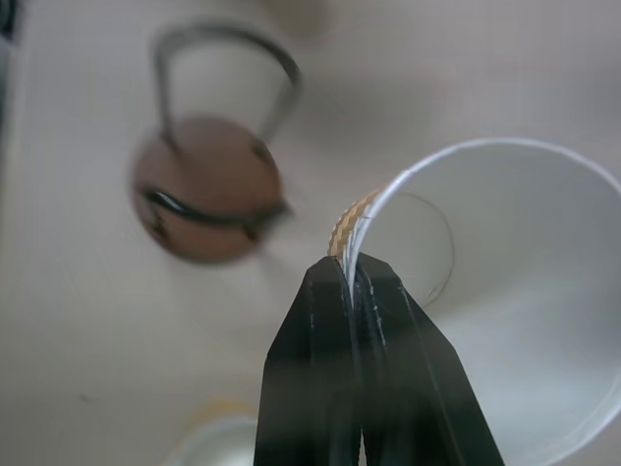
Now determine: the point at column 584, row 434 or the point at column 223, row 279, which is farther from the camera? The point at column 223, row 279
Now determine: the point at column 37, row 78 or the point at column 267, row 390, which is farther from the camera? The point at column 37, row 78
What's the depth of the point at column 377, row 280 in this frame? 7 centimetres
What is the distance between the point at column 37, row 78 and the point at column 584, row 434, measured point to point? 33 centimetres
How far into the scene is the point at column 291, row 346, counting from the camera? 7 centimetres
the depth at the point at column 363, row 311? 7 centimetres
